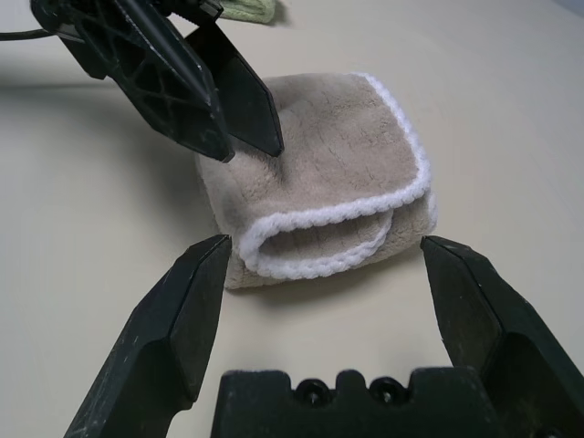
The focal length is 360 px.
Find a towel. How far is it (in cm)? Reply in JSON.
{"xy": [275, 205], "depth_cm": 16.9}
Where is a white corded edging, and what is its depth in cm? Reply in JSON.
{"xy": [272, 266], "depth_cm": 16.8}
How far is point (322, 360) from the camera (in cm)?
17.5
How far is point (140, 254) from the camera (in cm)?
18.9
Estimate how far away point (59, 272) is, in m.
0.172
